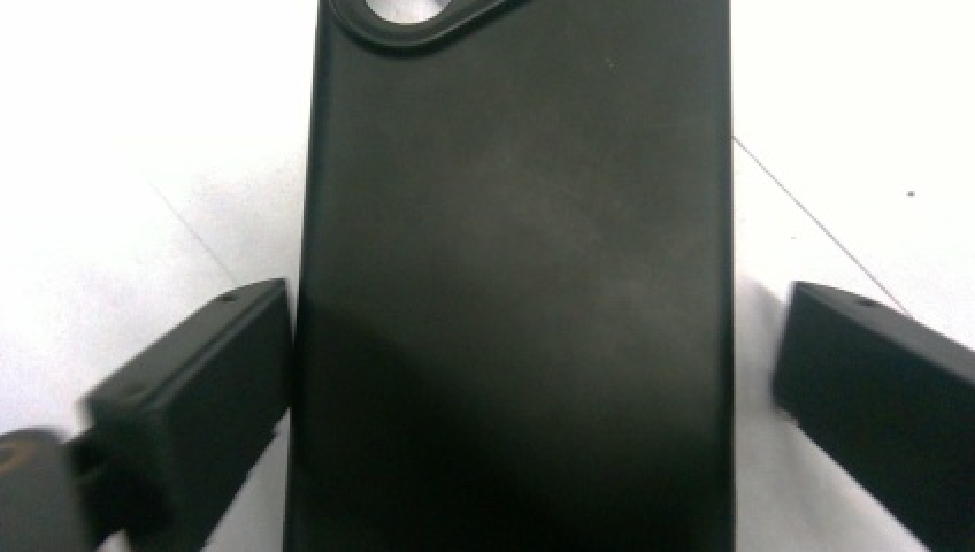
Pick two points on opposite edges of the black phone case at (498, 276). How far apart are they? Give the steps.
True span ~ 6.9 cm
Edges: (302, 276), (730, 276)
Span in the image = 730 - 302 = 428 px
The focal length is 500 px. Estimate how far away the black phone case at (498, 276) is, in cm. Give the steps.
Distance = focal length * true span / span in the image = 500 * 6.9 / 428 = 8.1 cm
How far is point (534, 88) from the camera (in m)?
0.081
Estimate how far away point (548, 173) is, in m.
0.080
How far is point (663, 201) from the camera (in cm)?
7.9
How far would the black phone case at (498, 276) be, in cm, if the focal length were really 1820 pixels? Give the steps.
Distance = focal length * true span / span in the image = 1820 * 6.9 / 428 = 29.3 cm
